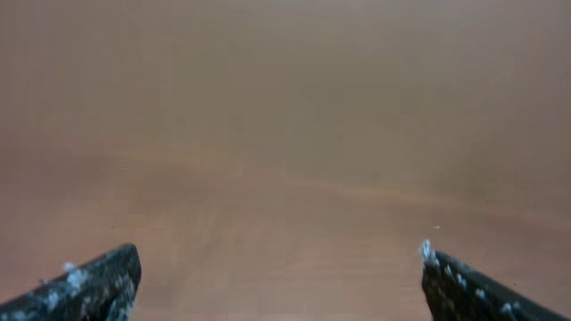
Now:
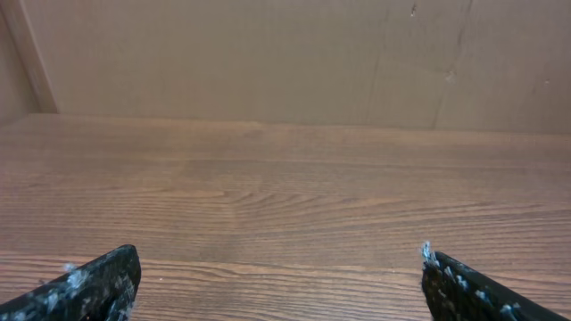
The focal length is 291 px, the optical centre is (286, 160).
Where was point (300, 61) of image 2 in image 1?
[273, 97]
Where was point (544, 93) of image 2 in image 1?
[479, 161]
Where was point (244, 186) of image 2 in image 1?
[200, 212]
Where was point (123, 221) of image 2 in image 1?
[64, 234]
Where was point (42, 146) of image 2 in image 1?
out of view
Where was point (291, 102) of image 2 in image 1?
[259, 133]
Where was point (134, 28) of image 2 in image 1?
[112, 35]
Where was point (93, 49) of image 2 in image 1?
[62, 46]
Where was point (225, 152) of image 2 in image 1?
[186, 173]
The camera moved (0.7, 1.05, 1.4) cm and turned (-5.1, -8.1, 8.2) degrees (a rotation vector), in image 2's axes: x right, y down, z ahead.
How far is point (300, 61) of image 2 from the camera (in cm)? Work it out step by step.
Match in image 1: (273, 97)
Lens distortion: small
Without the rotation = (273, 97) rotated by (5.1, 8.1, -8.2) degrees = (303, 69)
Shift in y = 69 - 61 = 8 px, too small to triangulate
Estimated depth ≈ 56.6 cm
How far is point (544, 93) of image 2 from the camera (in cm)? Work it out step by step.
Match in image 1: (479, 161)
Lens distortion: small
Without the rotation = (479, 161) rotated by (5.1, 8.1, -8.2) degrees = (543, 99)
Shift in y = 99 - 93 = 6 px, too small to triangulate
Estimated depth ≈ 58.2 cm
